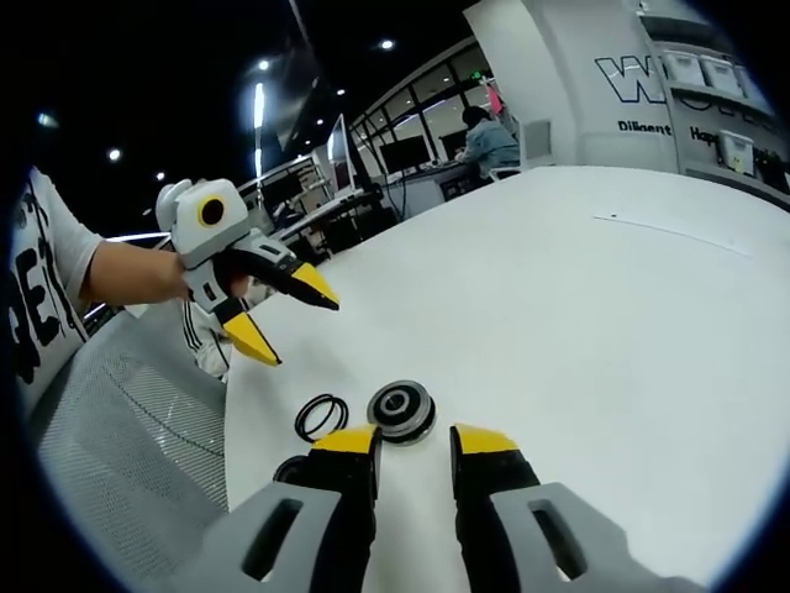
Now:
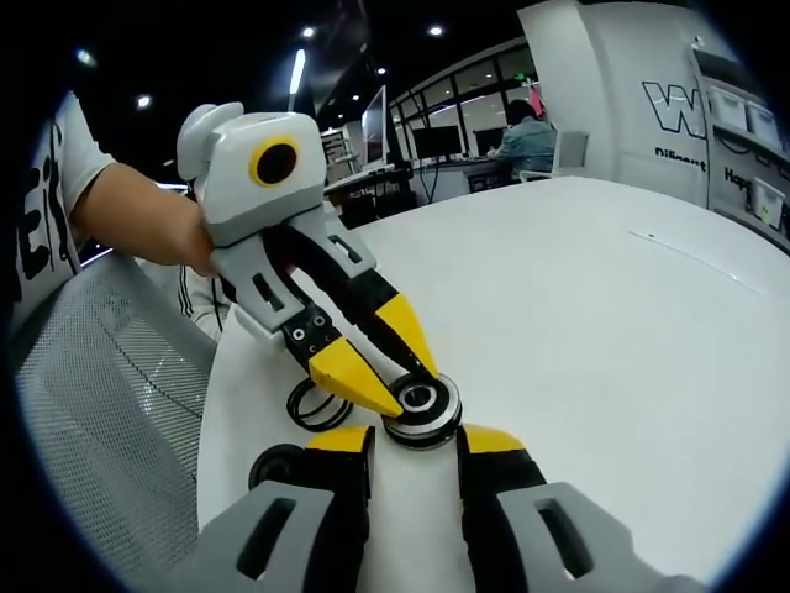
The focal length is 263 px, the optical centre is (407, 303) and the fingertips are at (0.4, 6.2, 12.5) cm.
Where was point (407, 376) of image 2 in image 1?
[386, 387]
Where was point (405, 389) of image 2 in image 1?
[385, 397]
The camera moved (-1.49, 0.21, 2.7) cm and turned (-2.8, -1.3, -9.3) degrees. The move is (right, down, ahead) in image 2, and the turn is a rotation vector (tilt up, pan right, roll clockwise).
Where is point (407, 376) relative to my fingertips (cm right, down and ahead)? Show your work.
Match in image 1: (386, 387)
Lens distortion: too large to triangulate
Estimated depth ≈ 13.9 cm
Right of the camera = (x - centre x) · depth / focal length = (407 - 407) · 13.9 / 263 = 0.0 cm
Down from the camera = (y - centre y) · depth / focal length = (376 - 303) · 13.9 / 263 = 3.9 cm
Offset = (right, down, depth) - fingertips = (0.0, 3.9, 13.9) - (0.4, 6.2, 12.5) = (-0.4, -2.3, 1.4) cm
Between the fingers? no
